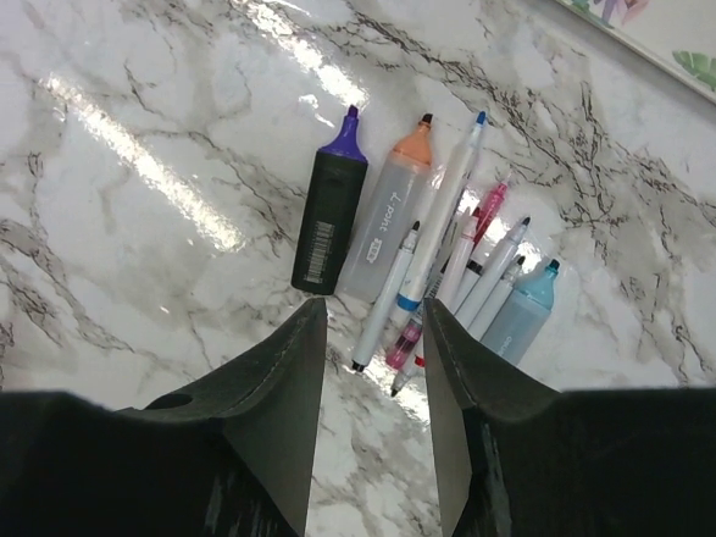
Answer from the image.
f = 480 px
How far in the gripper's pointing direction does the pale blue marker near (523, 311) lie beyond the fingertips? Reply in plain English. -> Moving straight along its axis, the tool tip reaches the level of the pale blue marker near (523, 311) after 55 millimetres.
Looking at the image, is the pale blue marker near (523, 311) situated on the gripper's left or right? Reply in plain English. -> Compared with the jaws, the pale blue marker near (523, 311) is off to the right.
